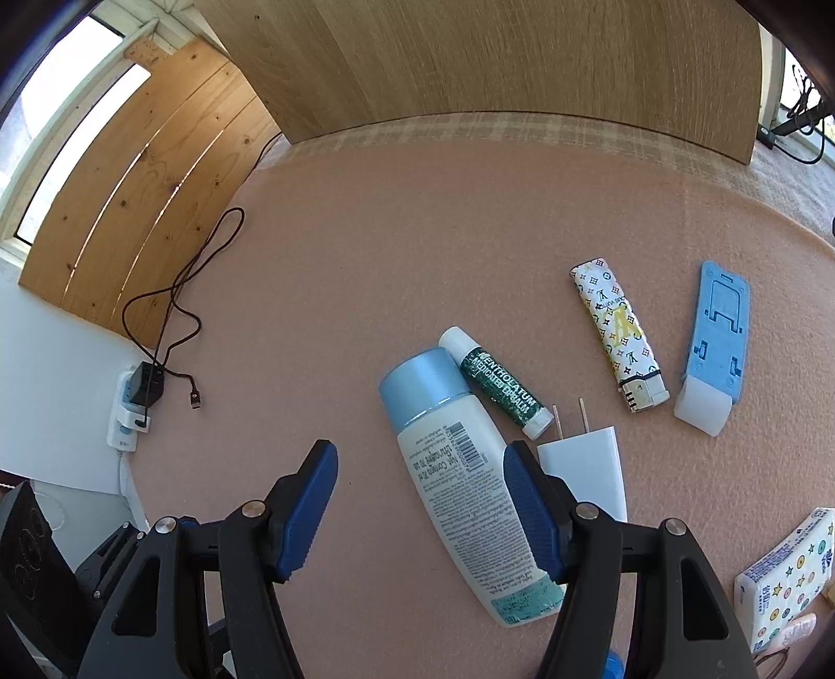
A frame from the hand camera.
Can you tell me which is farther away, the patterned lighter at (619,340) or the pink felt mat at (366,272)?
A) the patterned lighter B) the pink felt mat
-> B) the pink felt mat
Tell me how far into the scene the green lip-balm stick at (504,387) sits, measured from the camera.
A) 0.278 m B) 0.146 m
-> B) 0.146 m
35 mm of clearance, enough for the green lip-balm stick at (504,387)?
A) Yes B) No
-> A) Yes
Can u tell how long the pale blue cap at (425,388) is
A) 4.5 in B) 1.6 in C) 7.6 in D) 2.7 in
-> B) 1.6 in
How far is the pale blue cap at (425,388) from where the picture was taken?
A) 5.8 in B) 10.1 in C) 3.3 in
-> A) 5.8 in
